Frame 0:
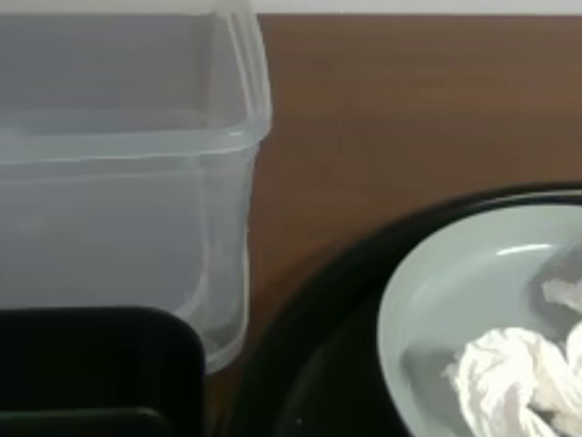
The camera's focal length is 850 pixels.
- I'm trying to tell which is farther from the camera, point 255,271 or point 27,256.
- Point 255,271 lies farther out.
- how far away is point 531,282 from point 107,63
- They're about 24.3 cm apart.
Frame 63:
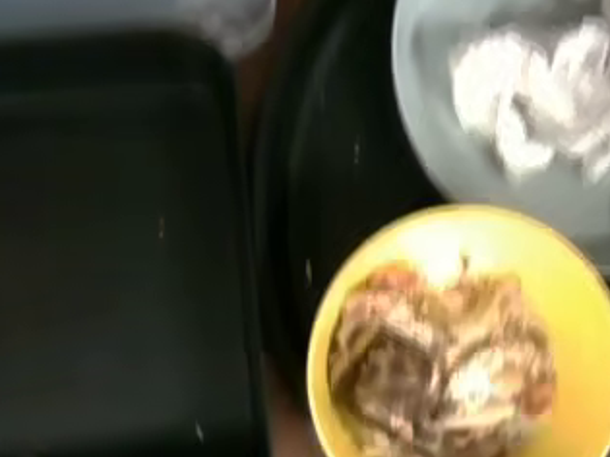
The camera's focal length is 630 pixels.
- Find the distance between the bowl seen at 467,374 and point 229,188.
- Approximately 12.7 cm.
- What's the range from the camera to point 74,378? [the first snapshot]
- That's 30.6 cm.
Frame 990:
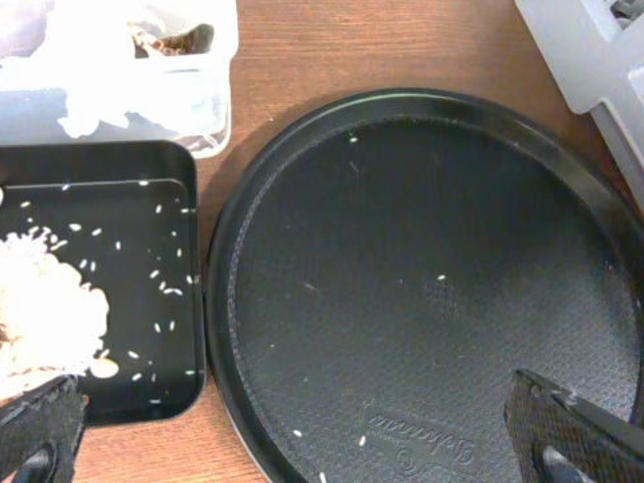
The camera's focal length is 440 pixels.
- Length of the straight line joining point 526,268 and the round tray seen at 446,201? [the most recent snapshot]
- ~8.5 cm
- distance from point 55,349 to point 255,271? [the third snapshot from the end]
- Close to 10.8 cm.
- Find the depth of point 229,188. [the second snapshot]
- The camera is 27.8 cm from point 229,188.
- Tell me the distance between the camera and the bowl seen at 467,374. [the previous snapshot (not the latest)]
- Maybe 24.3 cm.
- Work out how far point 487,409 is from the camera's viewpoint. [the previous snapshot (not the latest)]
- Estimated at 24.1 cm.
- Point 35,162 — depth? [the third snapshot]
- Depth: 29.5 cm.
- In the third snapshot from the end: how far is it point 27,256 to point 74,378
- Close to 4.6 cm.
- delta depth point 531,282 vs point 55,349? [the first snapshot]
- Just about 6.9 cm.
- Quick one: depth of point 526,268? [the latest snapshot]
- 36.4 cm from the camera.
